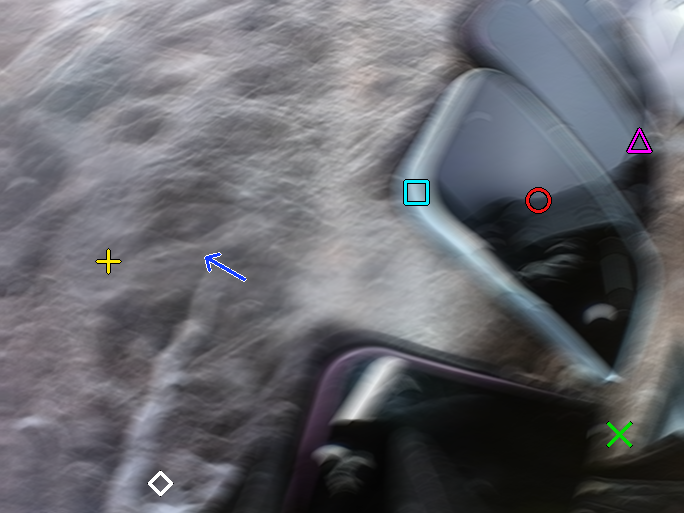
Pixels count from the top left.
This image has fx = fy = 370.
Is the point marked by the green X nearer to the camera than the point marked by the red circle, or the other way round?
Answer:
The point marked by the red circle.
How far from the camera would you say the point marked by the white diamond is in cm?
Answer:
9.6 cm.
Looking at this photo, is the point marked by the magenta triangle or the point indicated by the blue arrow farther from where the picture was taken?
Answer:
The point marked by the magenta triangle.
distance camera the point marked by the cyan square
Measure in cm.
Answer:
11.1 cm.
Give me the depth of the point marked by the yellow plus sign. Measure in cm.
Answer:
9.9 cm.
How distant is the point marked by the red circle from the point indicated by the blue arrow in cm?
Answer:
12.0 cm.
